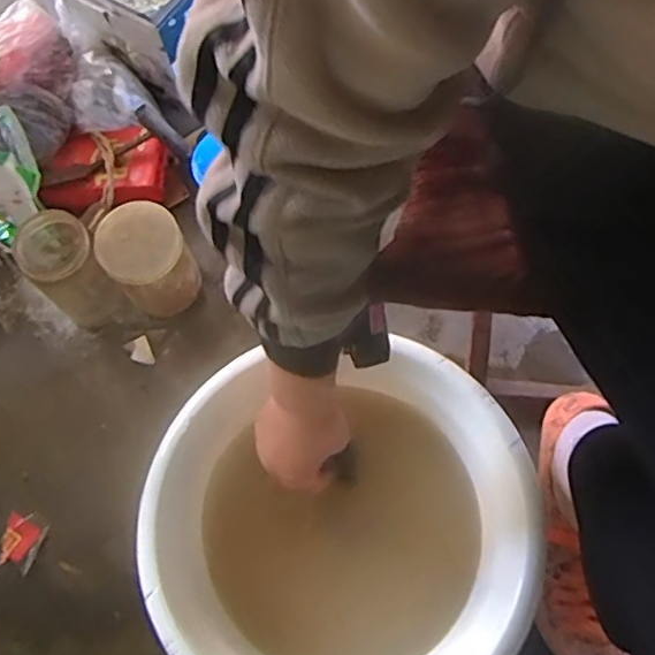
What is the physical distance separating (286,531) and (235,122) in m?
0.466

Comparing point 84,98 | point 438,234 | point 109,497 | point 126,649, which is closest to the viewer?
point 438,234

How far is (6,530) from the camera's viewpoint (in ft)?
2.098

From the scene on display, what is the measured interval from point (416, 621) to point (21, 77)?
2.336 ft

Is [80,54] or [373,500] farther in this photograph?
[80,54]

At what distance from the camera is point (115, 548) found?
0.636 meters

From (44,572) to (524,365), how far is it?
528mm

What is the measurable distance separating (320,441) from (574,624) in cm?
28.6

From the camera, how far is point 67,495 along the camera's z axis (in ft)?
2.160

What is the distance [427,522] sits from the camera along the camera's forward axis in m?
0.656

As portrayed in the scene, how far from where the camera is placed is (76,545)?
63.8 centimetres

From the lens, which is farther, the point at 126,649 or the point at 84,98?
the point at 84,98

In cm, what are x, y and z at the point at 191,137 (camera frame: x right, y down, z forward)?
(-16.8, -23.5, 80.5)

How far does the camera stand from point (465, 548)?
2.076 ft

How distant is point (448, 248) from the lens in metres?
0.434

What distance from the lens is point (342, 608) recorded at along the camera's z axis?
608mm

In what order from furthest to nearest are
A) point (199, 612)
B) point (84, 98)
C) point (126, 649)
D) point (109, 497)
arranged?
point (84, 98)
point (109, 497)
point (126, 649)
point (199, 612)

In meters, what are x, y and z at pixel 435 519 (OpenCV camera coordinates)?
(0.108, 0.192, 0.656)

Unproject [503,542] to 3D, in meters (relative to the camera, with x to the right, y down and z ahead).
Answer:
(0.143, 0.175, 0.533)

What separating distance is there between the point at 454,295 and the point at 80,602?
465 mm

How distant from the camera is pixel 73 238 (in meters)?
0.713

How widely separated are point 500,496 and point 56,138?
2.050 ft

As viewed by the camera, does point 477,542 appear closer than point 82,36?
Yes
